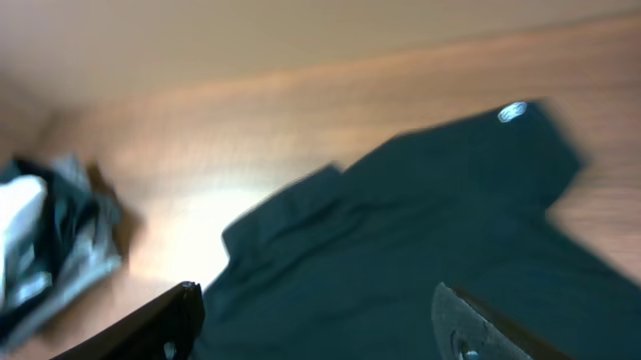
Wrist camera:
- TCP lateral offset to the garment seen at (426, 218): Right: 12.6 cm
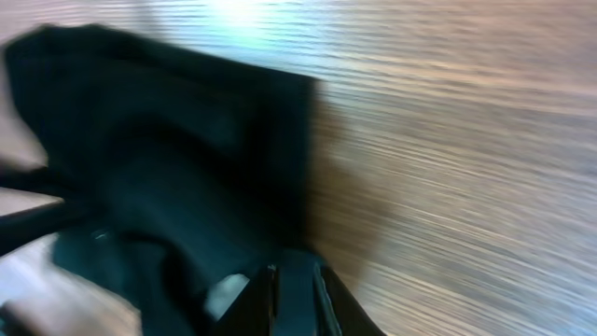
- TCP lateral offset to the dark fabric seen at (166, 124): Left: 7.4 cm
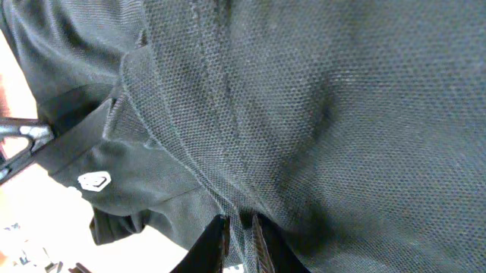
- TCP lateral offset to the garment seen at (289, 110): Right: 1.4 cm
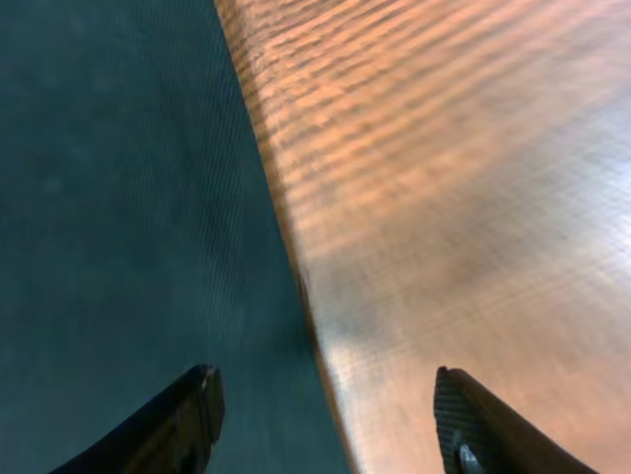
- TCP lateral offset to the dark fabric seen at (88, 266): Left: 5.9 cm
